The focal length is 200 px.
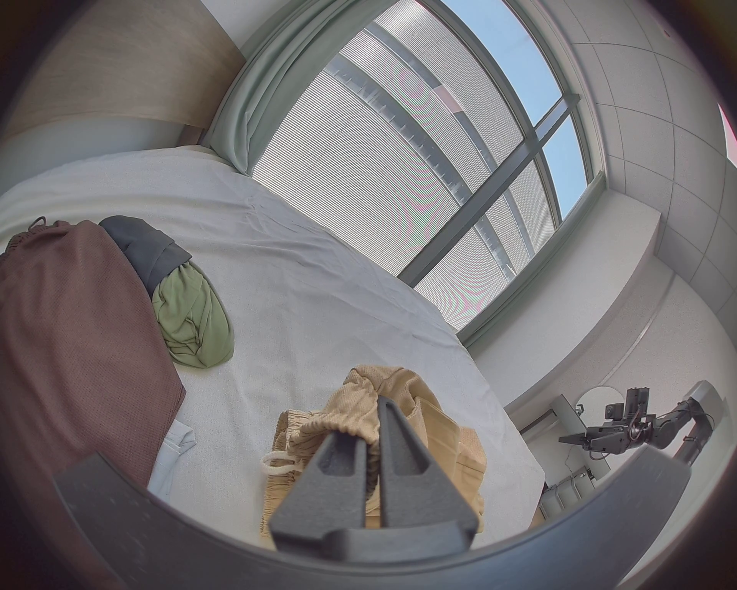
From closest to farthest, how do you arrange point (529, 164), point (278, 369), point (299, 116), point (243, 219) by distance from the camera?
point (278, 369)
point (243, 219)
point (299, 116)
point (529, 164)

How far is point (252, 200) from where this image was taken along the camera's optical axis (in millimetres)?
627

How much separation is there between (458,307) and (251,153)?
195.9 cm

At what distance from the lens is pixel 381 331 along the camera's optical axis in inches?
23.33

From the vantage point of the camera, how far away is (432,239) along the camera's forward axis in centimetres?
147.5

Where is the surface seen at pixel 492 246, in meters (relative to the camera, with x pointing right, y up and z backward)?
(1.064, 0.421, -1.499)

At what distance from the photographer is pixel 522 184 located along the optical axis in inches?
48.56

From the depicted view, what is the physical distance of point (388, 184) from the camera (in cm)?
113.3

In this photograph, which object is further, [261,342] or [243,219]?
[243,219]

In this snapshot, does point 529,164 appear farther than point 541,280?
No

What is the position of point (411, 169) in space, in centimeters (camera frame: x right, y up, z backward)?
(27.6, 79.6, -111.1)

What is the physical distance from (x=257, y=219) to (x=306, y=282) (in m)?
0.28

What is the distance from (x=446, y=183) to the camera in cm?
122.4

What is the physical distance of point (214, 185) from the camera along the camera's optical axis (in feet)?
1.61

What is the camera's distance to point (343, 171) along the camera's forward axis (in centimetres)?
101.6

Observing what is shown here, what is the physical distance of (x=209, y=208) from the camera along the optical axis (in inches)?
15.43

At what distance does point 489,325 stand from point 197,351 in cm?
220.0

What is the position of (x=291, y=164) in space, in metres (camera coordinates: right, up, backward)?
(-0.413, 0.710, -0.908)

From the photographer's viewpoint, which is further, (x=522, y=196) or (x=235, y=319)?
(x=522, y=196)

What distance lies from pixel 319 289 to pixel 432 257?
3.716ft

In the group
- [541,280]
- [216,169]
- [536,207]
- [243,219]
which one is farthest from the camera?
[541,280]

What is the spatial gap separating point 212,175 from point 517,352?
8.034 ft

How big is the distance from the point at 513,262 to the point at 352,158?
172.3 cm
